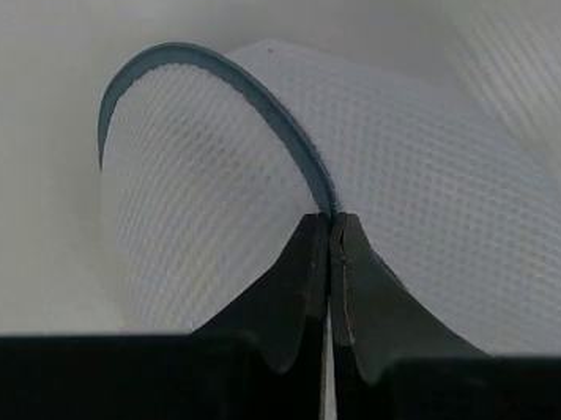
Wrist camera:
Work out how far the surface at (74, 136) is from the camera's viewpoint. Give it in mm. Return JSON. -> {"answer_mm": 275}
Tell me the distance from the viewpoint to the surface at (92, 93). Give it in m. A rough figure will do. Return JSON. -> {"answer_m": 0.27}
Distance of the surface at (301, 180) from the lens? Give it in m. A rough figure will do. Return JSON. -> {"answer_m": 0.18}
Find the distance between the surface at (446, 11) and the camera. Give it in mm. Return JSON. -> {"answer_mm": 249}
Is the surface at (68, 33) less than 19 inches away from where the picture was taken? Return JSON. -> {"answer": true}
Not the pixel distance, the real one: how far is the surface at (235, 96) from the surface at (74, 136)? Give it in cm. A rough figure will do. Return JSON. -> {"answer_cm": 11}
